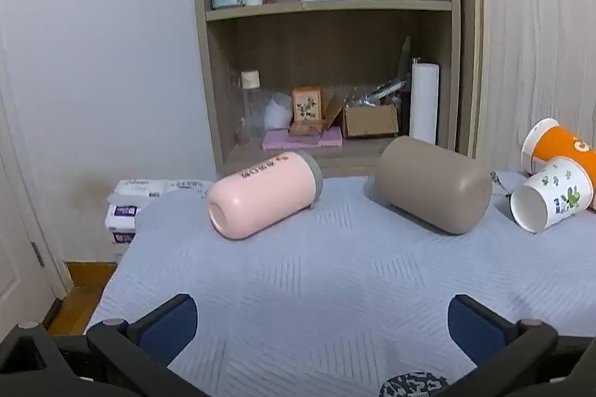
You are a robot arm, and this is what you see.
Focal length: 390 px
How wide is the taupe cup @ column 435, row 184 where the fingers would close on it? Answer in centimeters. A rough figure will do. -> It's about 7 cm across.
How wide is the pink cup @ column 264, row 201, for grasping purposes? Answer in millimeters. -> Approximately 60 mm.
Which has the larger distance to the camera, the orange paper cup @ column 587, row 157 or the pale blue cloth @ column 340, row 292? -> The orange paper cup is further away.
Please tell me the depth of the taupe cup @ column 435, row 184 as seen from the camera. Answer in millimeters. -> 349 mm.
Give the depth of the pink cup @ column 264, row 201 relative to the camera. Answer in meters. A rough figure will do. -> Depth: 0.36 m.
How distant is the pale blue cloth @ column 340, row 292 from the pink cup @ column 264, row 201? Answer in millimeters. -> approx 116 mm
